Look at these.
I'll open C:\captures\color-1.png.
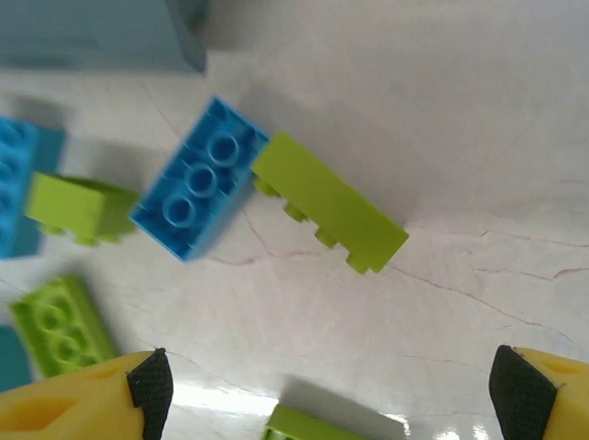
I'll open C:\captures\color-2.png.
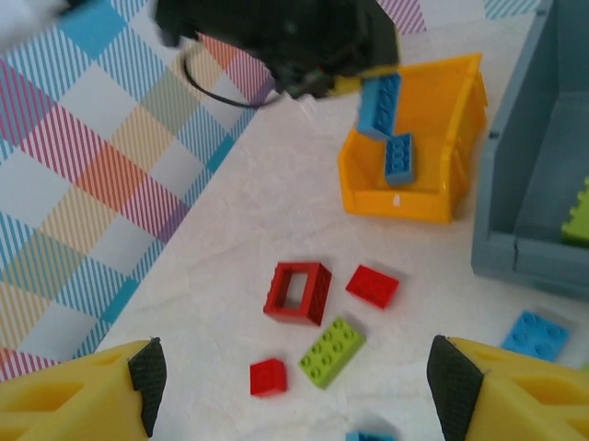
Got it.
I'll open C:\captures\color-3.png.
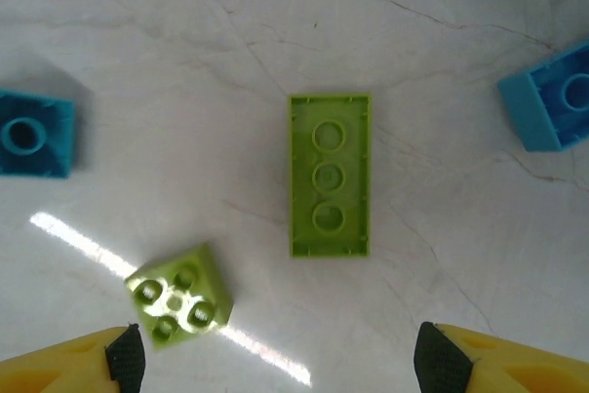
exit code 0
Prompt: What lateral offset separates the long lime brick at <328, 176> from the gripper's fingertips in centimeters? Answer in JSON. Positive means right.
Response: {"right_cm": 2.0}

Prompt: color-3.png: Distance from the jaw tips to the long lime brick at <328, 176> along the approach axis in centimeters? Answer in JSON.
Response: {"result_cm": 7.2}

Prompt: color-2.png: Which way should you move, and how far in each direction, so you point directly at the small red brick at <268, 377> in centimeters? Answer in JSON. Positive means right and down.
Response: {"right_cm": -2.5, "down_cm": 22.9}

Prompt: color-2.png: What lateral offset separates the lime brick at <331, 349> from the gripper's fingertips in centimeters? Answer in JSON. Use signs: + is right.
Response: {"right_cm": 3.8}

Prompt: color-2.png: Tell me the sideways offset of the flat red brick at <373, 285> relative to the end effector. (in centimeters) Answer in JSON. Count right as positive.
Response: {"right_cm": 8.0}

